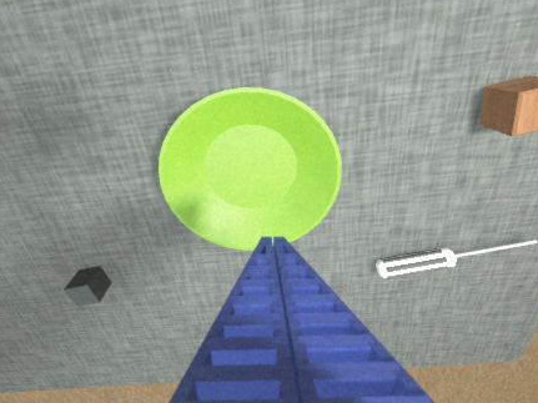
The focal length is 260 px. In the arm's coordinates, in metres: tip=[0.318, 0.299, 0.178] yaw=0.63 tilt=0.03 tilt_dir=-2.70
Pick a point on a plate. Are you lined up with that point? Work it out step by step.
Plate: pixel (250, 167)
Where the gripper would land: (264, 151)
Error right in the image ≈ -0.011 m
Error up in the image ≈ -0.015 m
Image right, in the arm's axes = (cos(yaw), sin(yaw)) = (cos(0.63), sin(0.63)) = (0.808, 0.589)
Image up, in the arm's axes = (-sin(yaw), cos(yaw)) = (-0.589, 0.808)
Move = error right · image right + error up · image up = -0.011 · (0.808, 0.589) + (-0.015) · (-0.589, 0.808) = (0.000, -0.019) m
New position = tip + move = (0.318, 0.299) + (0.000, -0.019) = (0.318, 0.280) m
Distance to move = √(0.000² + (-0.019)²) = 0.019 m
Lined up (within 0.02 m)? 0.019 < 0.02, so yes
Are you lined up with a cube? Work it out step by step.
Cube: pixel (524, 105)
Where the gripper would land: (264, 151)
Error right in the image ≈ 0.170 m
Error up in the image ≈ 0.044 m
Image right, in the arm's axes = (cos(yaw), sin(yaw)) = (cos(0.63), sin(0.63)) = (0.808, 0.589)
Image up, in the arm's axes = (-sin(yaw), cos(yaw)) = (-0.589, 0.808)
Move = error right · image right + error up · image up = 0.170 · (0.808, 0.589) + 0.044 · (-0.589, 0.808) = (0.111, 0.136) m
New position = tip + move = (0.318, 0.299) + (0.111, 0.136) = (0.429, 0.435) m
Distance to move = √(0.111² + 0.136²) = 0.176 m
Lined up (within 0.02 m)? 0.176 ≥ 0.02, so no
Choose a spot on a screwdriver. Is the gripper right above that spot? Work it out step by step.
Screwdriver: pixel (430, 260)
Where the gripper would land: (264, 151)
Error right in the image ≈ 0.162 m
Error up in the image ≈ -0.107 m
Image right, in the arm's axes = (cos(yaw), sin(yaw)) = (cos(0.63), sin(0.63)) = (0.808, 0.589)
Image up, in the arm's axes = (-sin(yaw), cos(yaw)) = (-0.589, 0.808)
Move = error right · image right + error up · image up = 0.162 · (0.808, 0.589) + (-0.107) · (-0.589, 0.808) = (0.194, 0.009) m
New position = tip + move = (0.318, 0.299) + (0.194, 0.009) = (0.512, 0.308) m
Distance to move = √(0.194² + 0.009²) = 0.194 m
Lined up (within 0.02 m)? 0.194 ≥ 0.02, so no
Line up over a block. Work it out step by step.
Block: pixel (88, 286)
Where the gripper would land: (264, 151)
Error right in the image ≈ -0.169 m
Error up in the image ≈ -0.135 m
Image right, in the arm's axes = (cos(yaw), sin(yaw)) = (cos(0.63), sin(0.63)) = (0.808, 0.589)
Image up, in the arm's axes = (-sin(yaw), cos(yaw)) = (-0.589, 0.808)
Move = error right · image right + error up · image up = -0.169 · (0.808, 0.589) + (-0.135) · (-0.589, 0.808) = (-0.057, -0.209) m
New position = tip + move = (0.318, 0.299) + (-0.057, -0.209) = (0.261, 0.090) m
Distance to move = √((-0.057)² + (-0.209)²) = 0.217 m
Lined up before the move (within 0.02 m)? 0.217 ≥ 0.02, so no
